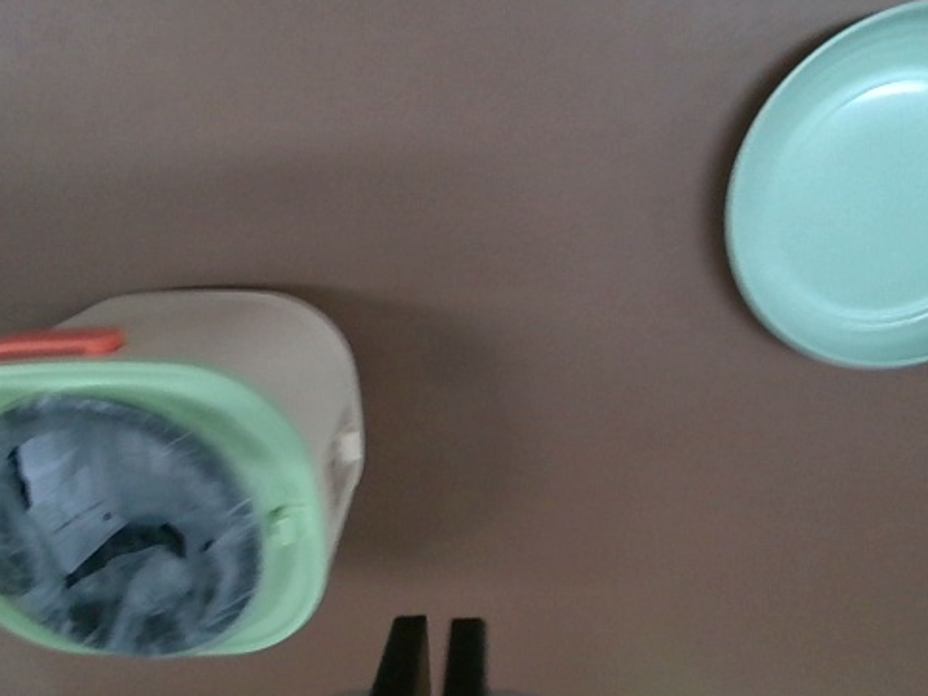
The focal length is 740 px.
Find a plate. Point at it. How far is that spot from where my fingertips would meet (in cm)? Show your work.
Where the fingertips would meet: pixel (444, 638), depth ~ 15.5 cm
Plate: pixel (913, 178), depth ~ 41.4 cm
Ahead = object depth - fingertip depth = 41.4 - 15.5 = 25.9 cm
Right of the fingertips ~ 24.9 cm
Down from the fingertips ~ -17.1 cm
Distance = sqrt(ahead**2 + right**2 + down**2) = sqrt(25.9**2 + 24.9**2 + (-17.1)**2) = 39.8 cm
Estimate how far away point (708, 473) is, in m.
0.501
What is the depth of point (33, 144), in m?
0.432
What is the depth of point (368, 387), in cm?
48.6
